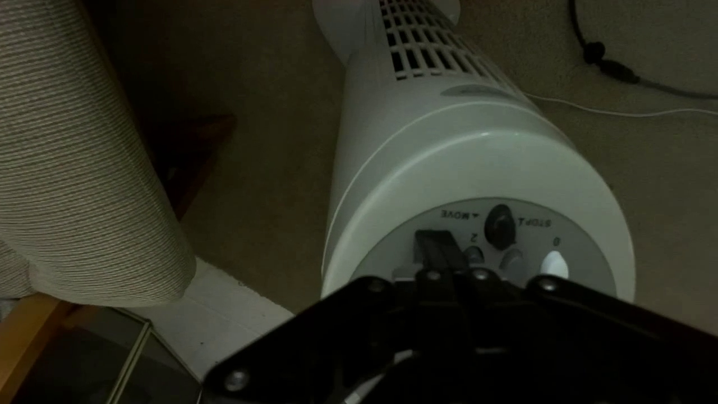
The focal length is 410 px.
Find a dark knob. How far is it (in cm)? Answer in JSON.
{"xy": [500, 227], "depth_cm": 17.3}
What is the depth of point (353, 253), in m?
0.177
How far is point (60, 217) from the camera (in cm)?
44.0
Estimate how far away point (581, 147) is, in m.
0.964
